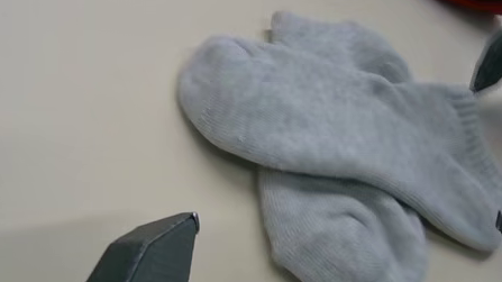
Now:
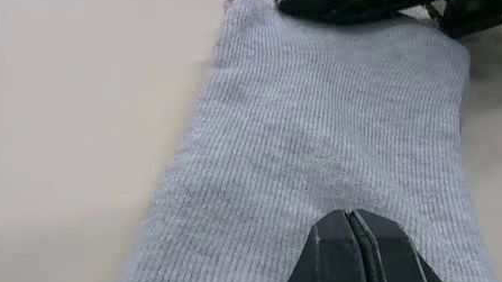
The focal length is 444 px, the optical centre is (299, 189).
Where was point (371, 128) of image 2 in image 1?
[361, 119]
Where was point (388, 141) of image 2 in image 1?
[370, 128]
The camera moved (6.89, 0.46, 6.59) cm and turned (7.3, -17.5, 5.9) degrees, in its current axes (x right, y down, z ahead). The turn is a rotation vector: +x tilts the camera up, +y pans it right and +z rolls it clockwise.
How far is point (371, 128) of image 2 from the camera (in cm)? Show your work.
In image 1: (361, 119)
Lens distortion: small
Corrected for the turn = (361, 119) rotated by (-7.3, 17.5, -5.9) degrees = (503, 159)
Disparity in x = 503 - 371 = 132 px
Pixels from centre = 503 - 299 = 204 px
Depth = (focal length * move right - pixels from centre * move ahead) / disparity = (444 * 6.89 - 204 * 6.59) / 132 = (3059.16 - 1344.36) / 132 = 1714.8 / 132 = 13.0 cm
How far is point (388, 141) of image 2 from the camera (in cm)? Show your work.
In image 1: (370, 128)
Lens distortion: small
Corrected for the turn = (370, 128) rotated by (-7.3, 17.5, -5.9) degrees = (515, 167)
Disparity in x = 515 - 388 = 127 px
Pixels from centre = 515 - 299 = 216 px
Depth = (focal length * move right - pixels from centre * move ahead) / disparity = (444 * 6.89 - 216 * 6.59) / 127 = (3059.16 - 1423.44) / 127 = 1635.72 / 127 = 12.9 cm
